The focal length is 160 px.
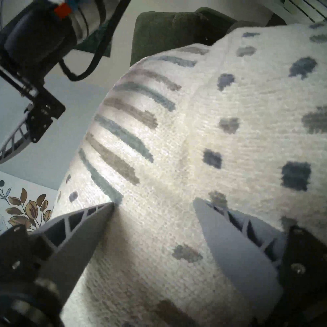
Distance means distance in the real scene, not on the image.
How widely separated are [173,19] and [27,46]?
1.480 ft

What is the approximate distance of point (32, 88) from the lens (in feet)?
0.420

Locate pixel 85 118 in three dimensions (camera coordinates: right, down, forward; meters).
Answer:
(-0.680, -0.391, 1.330)

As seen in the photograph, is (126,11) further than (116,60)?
No

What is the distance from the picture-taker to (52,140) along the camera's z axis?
1.121 metres

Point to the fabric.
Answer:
(245, 114)

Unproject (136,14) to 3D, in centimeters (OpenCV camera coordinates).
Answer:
(-20.9, -116.5, 107.3)

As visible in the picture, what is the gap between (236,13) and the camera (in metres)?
1.001

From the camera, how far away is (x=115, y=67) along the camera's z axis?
1445 millimetres

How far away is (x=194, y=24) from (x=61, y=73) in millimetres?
1732

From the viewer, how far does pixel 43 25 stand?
75 mm

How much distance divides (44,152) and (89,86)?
2.963 feet

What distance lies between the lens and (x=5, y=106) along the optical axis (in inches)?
44.23

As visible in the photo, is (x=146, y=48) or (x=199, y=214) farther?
(x=146, y=48)

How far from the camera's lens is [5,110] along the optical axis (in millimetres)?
1103

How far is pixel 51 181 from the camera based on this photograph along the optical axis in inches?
38.10

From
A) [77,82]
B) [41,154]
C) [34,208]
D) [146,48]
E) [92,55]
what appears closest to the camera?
[146,48]

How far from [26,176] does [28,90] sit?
1113 mm
